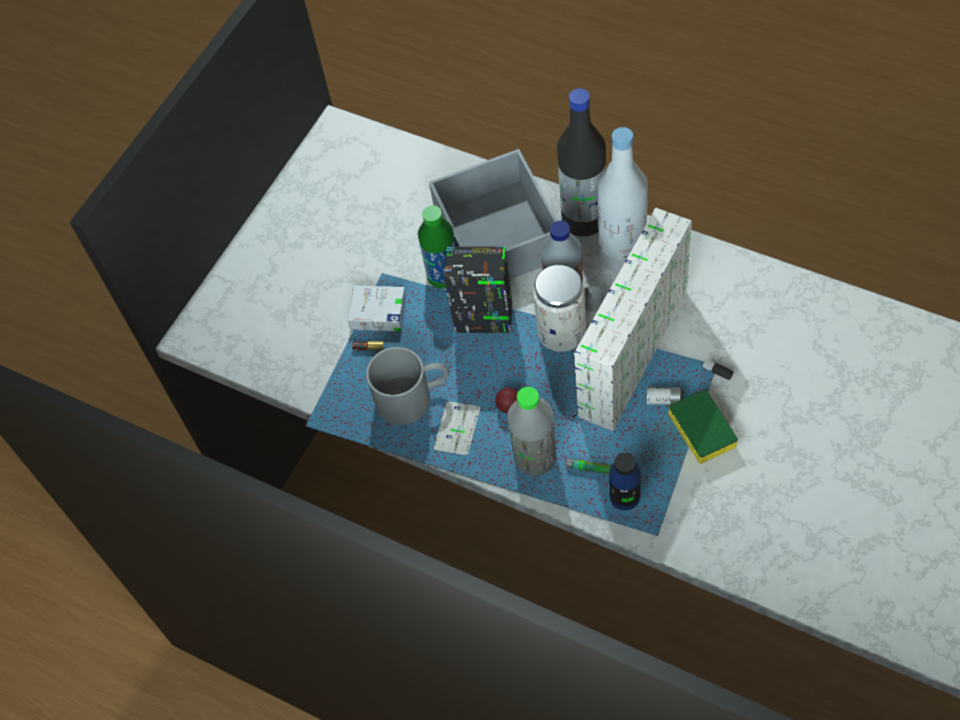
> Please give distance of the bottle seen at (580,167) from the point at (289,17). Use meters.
Straight line: 0.55 meters.
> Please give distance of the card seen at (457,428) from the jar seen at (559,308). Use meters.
Straight line: 0.24 meters.
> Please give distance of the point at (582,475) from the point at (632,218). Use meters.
Straight line: 0.40 meters.
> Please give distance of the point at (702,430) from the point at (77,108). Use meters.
Straight line: 2.13 meters.
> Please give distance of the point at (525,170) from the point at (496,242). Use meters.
Straight line: 0.13 meters.
